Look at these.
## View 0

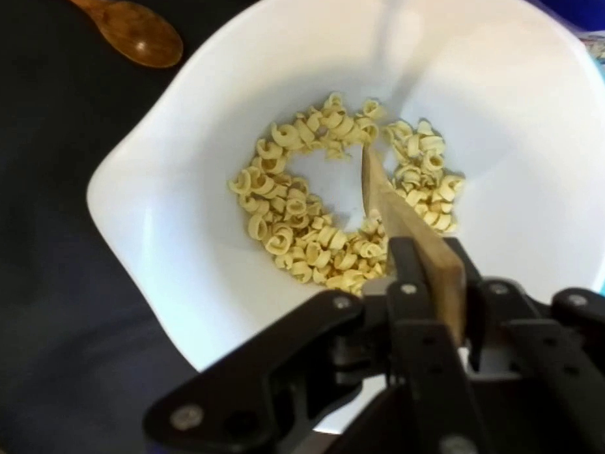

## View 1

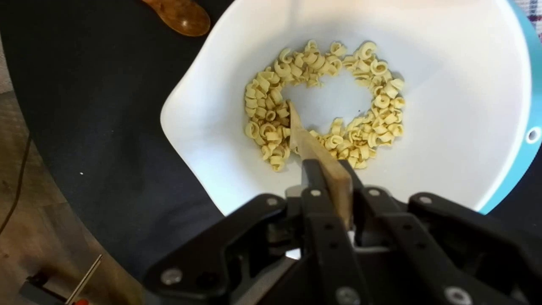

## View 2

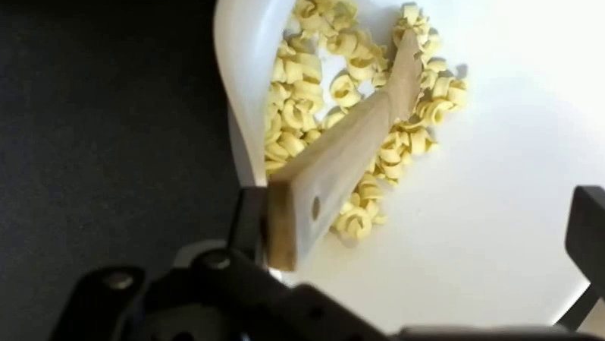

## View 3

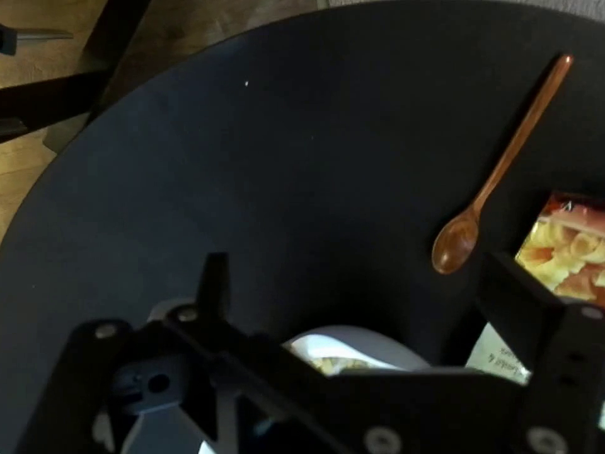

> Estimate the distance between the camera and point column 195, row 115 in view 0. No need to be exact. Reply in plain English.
I'd say 267 millimeters.
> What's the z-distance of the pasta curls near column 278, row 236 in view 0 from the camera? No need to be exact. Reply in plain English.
Looks like 400 millimeters.
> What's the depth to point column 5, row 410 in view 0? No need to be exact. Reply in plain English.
Somewhere near 465 millimeters.
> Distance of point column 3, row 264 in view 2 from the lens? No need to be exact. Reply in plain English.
Looks like 306 millimeters.
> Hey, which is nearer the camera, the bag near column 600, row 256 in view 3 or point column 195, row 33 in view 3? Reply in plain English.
The bag near column 600, row 256 in view 3 is closer.
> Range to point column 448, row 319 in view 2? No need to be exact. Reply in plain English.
I'd say 368 millimeters.
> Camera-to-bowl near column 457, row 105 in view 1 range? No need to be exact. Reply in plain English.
It's 323 millimeters away.
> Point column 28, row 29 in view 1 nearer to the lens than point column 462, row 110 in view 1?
No.
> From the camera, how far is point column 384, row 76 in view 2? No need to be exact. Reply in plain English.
378 millimeters from the camera.
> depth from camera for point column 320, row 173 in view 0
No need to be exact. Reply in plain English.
408 millimeters or so.
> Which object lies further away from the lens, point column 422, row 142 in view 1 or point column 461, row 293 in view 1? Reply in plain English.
My answer is point column 422, row 142 in view 1.
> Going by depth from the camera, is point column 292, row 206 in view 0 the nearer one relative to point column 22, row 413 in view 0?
Yes.
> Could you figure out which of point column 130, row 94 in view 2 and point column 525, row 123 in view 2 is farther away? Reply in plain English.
That would be point column 525, row 123 in view 2.
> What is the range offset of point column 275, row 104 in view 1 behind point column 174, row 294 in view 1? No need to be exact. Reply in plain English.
Depth difference is 287 millimeters.
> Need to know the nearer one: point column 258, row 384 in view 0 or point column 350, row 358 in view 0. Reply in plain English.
I'd say point column 258, row 384 in view 0.
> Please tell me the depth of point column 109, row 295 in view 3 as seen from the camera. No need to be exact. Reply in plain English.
Around 527 millimeters.
